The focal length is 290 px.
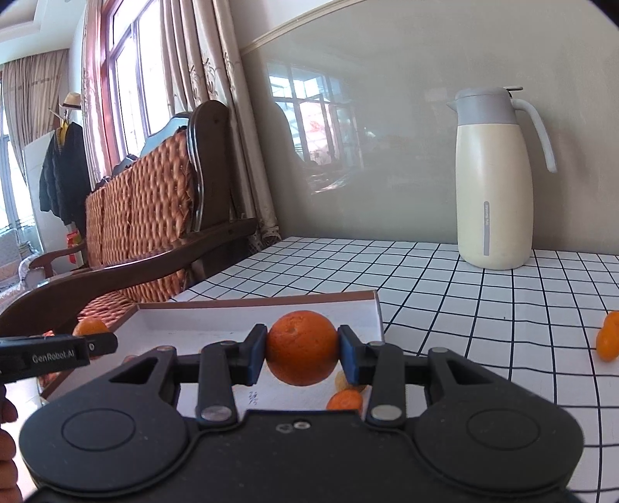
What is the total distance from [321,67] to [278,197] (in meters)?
0.37

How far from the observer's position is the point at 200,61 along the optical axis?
2.171ft

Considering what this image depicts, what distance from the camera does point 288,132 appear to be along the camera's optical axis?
0.68 metres

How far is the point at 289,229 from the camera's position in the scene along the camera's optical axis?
2.596ft

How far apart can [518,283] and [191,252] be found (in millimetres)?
608

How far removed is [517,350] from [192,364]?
0.928ft

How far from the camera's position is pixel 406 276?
0.42 meters

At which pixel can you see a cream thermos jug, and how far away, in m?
[493, 186], 0.332 m

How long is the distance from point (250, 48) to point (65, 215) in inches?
78.75

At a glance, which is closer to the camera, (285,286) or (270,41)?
(285,286)

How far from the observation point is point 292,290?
0.45m

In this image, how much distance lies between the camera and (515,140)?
0.30 meters

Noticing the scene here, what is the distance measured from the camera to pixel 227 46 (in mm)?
604

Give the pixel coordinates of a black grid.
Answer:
(464, 286)

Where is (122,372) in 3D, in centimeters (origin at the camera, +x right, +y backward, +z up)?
(-5.3, -6.8, -3.2)

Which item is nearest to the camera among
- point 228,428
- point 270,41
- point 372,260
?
point 228,428

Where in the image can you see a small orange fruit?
(608,341)

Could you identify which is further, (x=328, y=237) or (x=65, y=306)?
(x=328, y=237)

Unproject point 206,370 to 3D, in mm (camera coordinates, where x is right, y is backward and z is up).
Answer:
(-28, -75, -31)

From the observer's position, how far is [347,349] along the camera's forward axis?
0.11m
